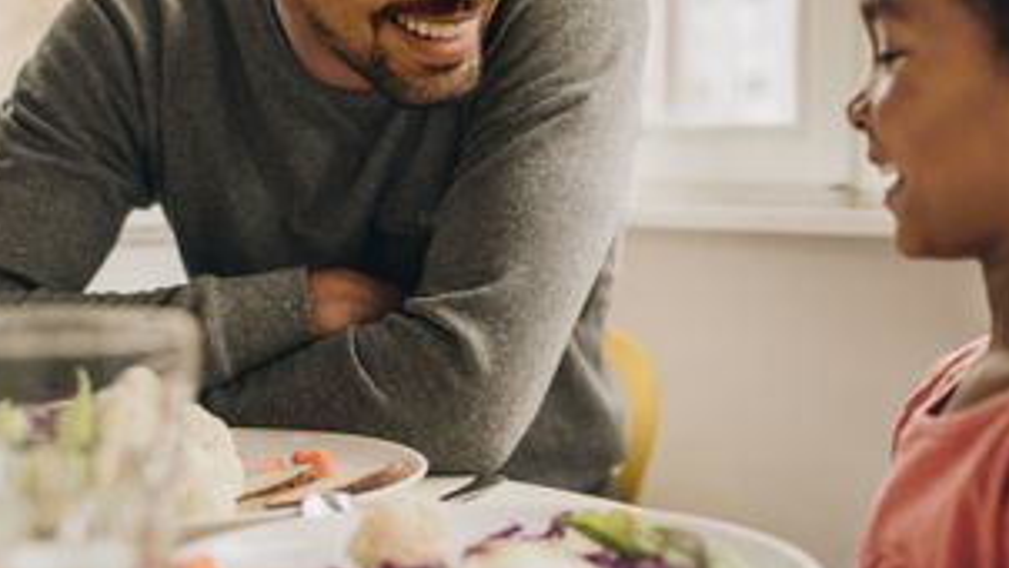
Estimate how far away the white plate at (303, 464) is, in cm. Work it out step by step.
Edge pixels: (188, 526), (428, 471)
Real size ≈ 21.2 cm
Size in the image = √((428 − 188)² + (526 − 471)²) = 246 px
Focal length ≈ 1410 px
Depth = focal length × real size ÷ size in the image = 1410 × 21.2 ÷ 246 = 121.5 cm
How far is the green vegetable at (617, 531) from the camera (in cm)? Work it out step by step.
Edge pixels: (563, 512), (662, 559)
Real size ≈ 6.5 cm
Size in the image = √((662 − 563)² + (559 − 512)²) = 110 px
Depth = focal length × real size ÷ size in the image = 1410 × 6.5 ÷ 110 = 83.3 cm
